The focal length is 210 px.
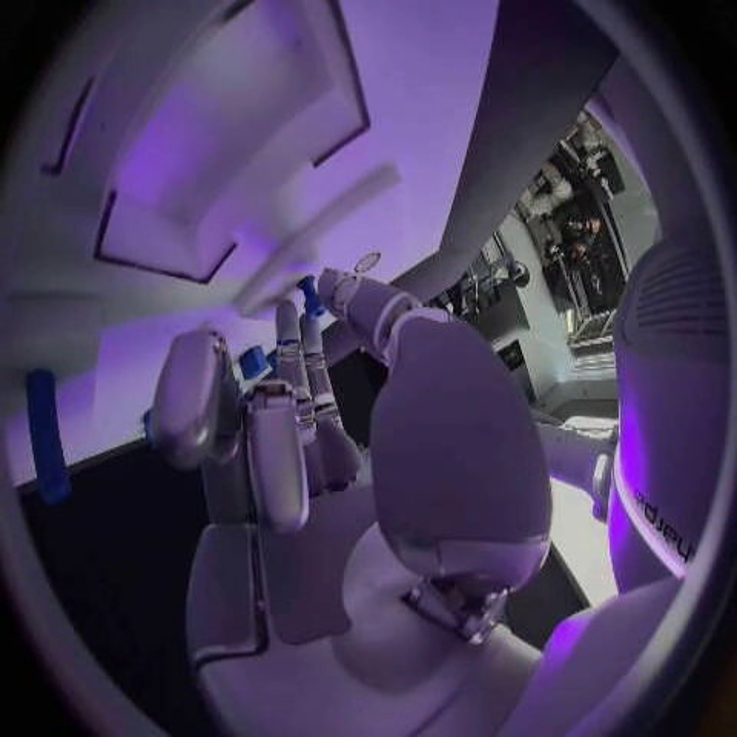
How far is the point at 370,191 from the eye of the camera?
0.299ft

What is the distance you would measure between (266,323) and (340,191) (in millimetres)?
104

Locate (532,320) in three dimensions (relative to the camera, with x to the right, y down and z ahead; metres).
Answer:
(2.327, -0.519, 2.244)

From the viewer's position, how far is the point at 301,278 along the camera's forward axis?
12.3 cm

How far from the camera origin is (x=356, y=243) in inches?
4.91

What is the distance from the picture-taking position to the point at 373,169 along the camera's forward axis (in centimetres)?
7.9

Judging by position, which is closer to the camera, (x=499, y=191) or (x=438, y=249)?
(x=499, y=191)

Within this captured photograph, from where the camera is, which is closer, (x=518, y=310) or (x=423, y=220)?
(x=423, y=220)

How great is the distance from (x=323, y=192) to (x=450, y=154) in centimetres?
8.0

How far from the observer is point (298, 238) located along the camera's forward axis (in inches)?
3.62

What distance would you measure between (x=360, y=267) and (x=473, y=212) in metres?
0.15

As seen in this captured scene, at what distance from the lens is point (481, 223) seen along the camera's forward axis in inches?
8.83

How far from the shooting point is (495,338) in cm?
130.6

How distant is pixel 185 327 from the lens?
9.3 centimetres

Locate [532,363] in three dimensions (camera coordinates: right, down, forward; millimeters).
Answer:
(2369, -45, 2314)

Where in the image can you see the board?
(232, 154)

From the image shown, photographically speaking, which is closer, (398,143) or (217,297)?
(398,143)

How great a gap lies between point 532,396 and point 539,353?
1.650 ft
